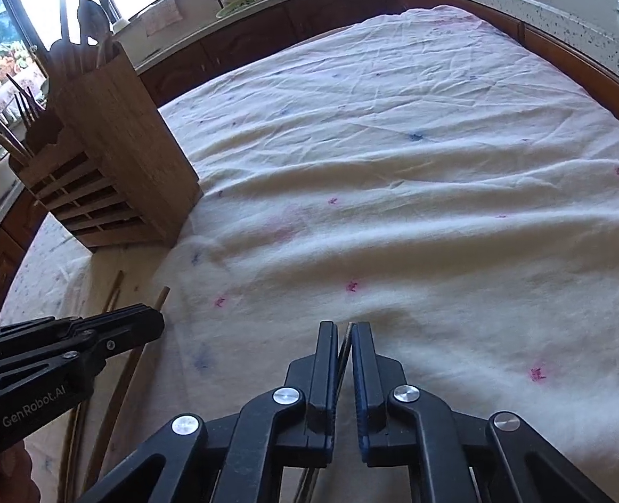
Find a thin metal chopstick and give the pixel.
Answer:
[345, 360]

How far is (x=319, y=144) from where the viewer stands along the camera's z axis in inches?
9.27

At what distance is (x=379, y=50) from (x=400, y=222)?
0.912 ft

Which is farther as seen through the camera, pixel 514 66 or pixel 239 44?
pixel 239 44

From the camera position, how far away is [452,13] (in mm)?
351

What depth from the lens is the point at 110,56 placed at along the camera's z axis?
164 millimetres

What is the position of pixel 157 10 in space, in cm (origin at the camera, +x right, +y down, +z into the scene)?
(-87.7, -130.6, 130.5)

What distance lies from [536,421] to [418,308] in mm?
69

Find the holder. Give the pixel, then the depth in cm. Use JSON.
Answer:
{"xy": [121, 163], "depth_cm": 18.5}

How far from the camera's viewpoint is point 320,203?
195mm

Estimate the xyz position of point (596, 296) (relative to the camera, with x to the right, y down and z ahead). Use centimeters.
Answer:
(12.0, 2.0, 9.8)

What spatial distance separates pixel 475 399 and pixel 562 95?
0.765 feet

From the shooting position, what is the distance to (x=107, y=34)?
0.150m

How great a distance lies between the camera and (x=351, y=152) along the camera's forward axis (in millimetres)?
216

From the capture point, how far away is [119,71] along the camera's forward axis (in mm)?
170

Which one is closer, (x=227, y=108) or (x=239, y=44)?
(x=227, y=108)

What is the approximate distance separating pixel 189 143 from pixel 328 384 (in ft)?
1.094

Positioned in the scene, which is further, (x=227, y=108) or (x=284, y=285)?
(x=227, y=108)

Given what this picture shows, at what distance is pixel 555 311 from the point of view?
0.342 ft
